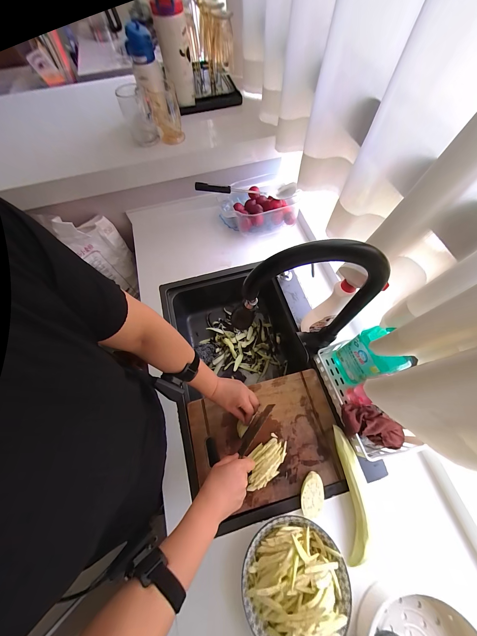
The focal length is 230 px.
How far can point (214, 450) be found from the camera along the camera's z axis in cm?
55.3

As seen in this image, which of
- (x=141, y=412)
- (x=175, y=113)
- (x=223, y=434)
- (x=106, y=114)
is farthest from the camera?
(x=106, y=114)

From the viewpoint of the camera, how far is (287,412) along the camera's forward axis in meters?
0.59

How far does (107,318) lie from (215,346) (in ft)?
1.86

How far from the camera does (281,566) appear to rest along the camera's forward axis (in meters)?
0.42

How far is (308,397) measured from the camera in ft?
1.98

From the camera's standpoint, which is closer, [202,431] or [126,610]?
[126,610]

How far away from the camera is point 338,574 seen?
0.44 meters

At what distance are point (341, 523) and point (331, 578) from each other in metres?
0.09

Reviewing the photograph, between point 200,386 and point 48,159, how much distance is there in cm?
157.6

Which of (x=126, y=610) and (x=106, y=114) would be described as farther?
(x=106, y=114)

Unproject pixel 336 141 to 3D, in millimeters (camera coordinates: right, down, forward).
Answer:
(209, -377, 481)

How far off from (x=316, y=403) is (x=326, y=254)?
45.4 cm

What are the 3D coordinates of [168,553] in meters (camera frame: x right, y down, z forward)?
(-0.100, 0.337, 0.321)

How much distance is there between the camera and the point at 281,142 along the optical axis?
0.66m

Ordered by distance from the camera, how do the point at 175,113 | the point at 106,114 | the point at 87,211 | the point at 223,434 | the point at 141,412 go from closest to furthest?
the point at 141,412 < the point at 223,434 < the point at 175,113 < the point at 87,211 < the point at 106,114

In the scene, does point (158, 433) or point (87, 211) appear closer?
point (158, 433)

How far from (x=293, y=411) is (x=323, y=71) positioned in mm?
715

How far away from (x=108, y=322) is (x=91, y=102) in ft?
3.85

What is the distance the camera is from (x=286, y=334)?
0.86 meters

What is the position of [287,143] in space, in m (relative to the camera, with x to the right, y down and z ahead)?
(0.140, -0.494, 0.638)

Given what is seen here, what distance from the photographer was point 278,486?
1.708ft

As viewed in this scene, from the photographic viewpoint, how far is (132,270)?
93.8 cm
